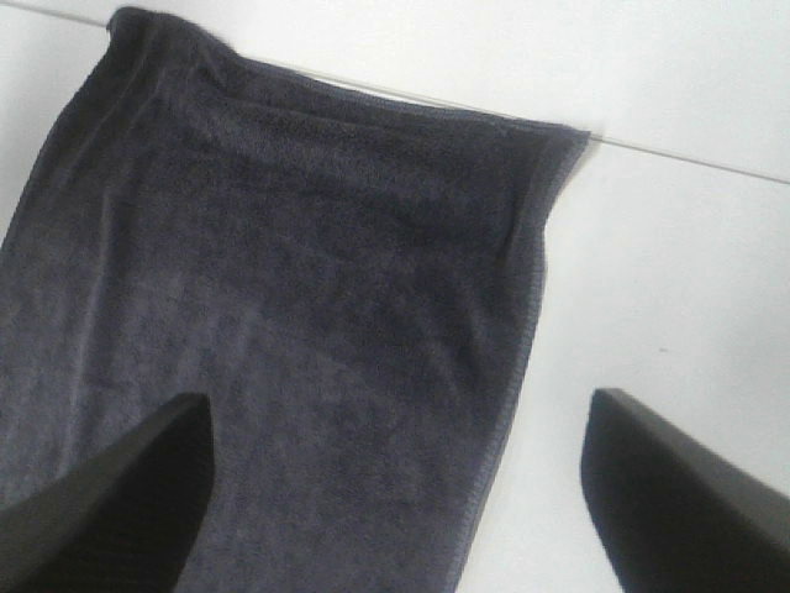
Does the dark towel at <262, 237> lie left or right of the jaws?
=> Left
